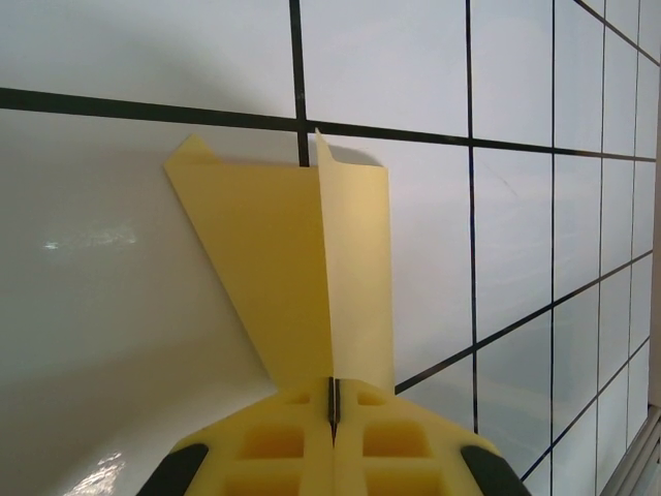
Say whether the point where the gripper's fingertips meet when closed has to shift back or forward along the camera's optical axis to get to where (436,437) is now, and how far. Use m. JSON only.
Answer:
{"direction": "back", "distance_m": 0.028}

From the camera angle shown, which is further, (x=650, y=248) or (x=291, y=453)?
(x=650, y=248)

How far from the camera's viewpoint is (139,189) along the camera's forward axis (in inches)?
3.78

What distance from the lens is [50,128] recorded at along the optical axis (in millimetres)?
84

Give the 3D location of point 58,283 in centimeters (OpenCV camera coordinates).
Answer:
(-5.8, 0.7, 8.6)

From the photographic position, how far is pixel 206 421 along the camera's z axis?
0.362 feet

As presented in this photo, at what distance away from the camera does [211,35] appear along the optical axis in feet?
0.346

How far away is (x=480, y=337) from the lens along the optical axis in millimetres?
207

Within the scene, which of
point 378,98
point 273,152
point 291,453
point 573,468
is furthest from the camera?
point 573,468

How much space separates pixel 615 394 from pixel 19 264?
46.9cm

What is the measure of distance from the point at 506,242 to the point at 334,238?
0.134 m

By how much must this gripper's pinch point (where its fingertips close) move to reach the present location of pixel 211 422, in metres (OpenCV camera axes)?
(-0.034, 0.013, 0.018)

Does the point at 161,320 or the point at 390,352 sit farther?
the point at 390,352

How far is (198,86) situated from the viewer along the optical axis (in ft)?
0.342

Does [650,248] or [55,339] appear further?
[650,248]

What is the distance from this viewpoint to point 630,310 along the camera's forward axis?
1.331ft

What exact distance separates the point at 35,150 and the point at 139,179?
2.1cm

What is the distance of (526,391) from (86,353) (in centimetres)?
24.4

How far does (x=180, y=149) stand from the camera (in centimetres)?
10.2

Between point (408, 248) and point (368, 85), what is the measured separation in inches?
2.51

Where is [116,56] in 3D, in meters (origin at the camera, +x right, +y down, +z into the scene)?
(-0.048, -0.044, 0.091)

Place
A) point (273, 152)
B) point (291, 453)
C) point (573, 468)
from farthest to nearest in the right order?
point (573, 468) → point (273, 152) → point (291, 453)

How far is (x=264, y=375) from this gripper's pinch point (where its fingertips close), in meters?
0.035

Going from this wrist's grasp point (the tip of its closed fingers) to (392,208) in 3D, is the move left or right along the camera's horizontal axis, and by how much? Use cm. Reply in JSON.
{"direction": "right", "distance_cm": 2.3}

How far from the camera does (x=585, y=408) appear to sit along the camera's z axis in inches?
12.84

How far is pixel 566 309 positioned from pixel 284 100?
0.260 m

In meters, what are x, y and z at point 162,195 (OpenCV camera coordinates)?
(-0.041, -0.013, 0.100)
